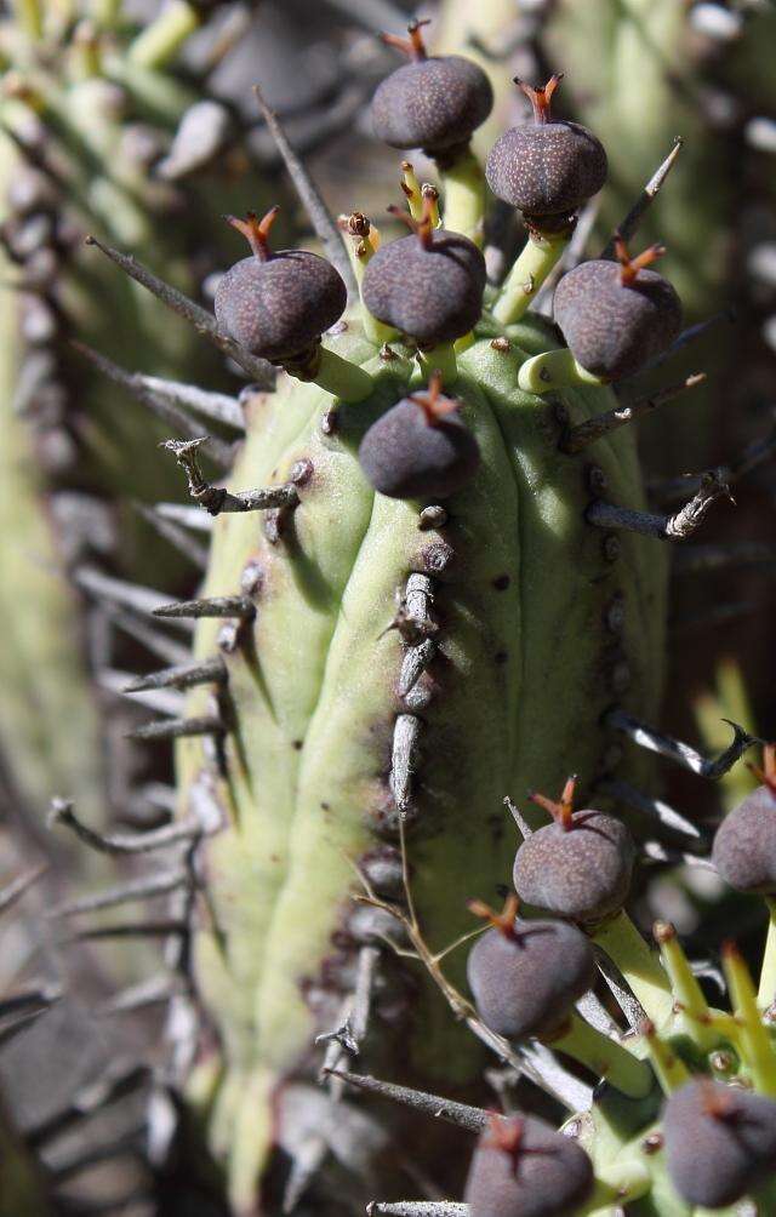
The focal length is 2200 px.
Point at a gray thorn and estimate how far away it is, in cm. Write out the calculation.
Location: (309, 198)
Endpoints: (256, 85), (355, 295)
Size in the image = sqrt((355 - 256)^2 + (295 - 85)^2) = 232 px
Actual size: about 1.4 cm
Depth = focal length * actual size / size in the image = 2200 * 1.4 / 232 = 13.3 cm
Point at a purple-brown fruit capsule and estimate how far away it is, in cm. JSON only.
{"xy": [278, 296], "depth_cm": 11.2}
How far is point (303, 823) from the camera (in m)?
0.135
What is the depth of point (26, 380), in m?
0.169
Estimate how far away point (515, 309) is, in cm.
12.8
